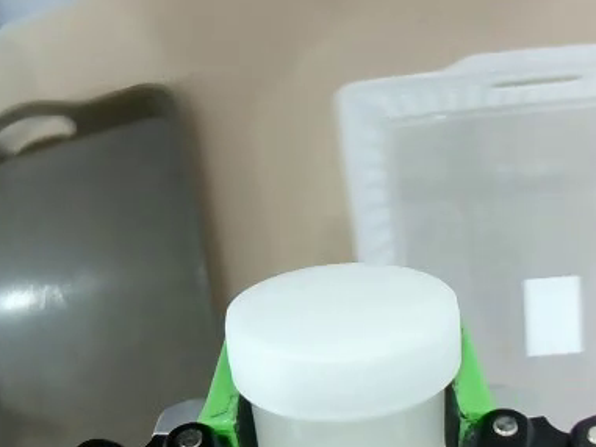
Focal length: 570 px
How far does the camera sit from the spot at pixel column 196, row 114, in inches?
15.5in
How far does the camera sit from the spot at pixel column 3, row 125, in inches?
15.7in
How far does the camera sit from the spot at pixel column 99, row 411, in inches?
17.0in
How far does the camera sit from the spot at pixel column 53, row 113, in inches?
15.4in
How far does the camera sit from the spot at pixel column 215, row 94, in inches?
15.3in
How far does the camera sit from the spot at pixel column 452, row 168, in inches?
13.7in
